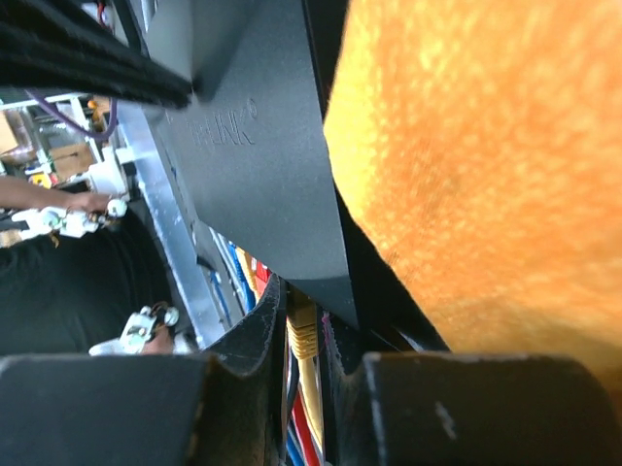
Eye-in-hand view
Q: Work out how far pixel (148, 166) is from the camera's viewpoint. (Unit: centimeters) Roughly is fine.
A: 56 cm
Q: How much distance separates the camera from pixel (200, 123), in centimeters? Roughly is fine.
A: 15 cm
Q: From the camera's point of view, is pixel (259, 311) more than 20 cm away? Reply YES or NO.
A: NO
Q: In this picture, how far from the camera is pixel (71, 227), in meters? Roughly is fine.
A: 0.90 m
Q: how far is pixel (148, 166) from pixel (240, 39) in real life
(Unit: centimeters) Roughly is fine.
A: 52 cm
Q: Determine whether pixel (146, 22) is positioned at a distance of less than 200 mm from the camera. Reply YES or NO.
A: NO
